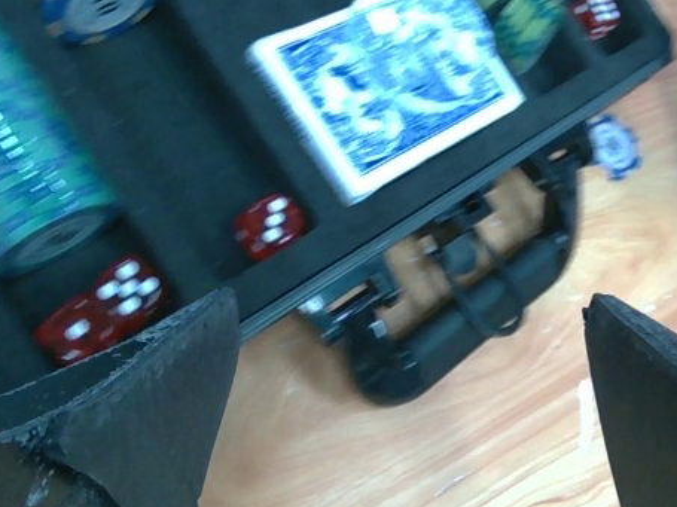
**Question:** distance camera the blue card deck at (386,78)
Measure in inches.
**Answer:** That's 9.2 inches.

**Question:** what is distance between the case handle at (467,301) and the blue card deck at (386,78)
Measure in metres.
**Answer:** That's roughly 0.095 metres.

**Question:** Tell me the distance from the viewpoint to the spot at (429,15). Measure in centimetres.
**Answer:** 24.6 centimetres from the camera.

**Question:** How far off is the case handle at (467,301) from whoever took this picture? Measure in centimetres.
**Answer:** It's roughly 26.0 centimetres from the lens.

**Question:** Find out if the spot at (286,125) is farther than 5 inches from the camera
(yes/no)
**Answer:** Yes.

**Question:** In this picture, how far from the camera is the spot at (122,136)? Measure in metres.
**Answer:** Somewhere near 0.232 metres.

